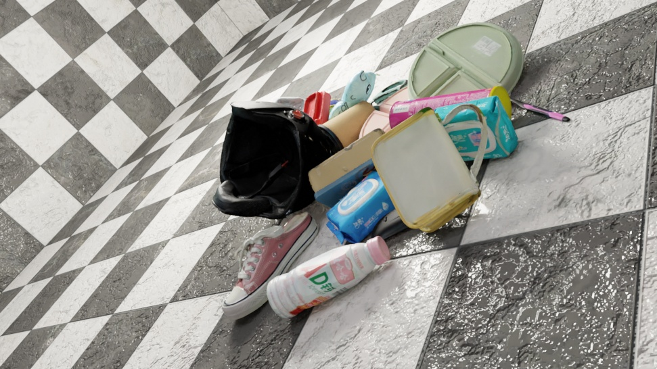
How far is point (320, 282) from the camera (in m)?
0.92
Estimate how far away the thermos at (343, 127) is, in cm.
135.3
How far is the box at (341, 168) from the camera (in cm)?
113.5
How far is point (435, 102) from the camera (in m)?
1.04
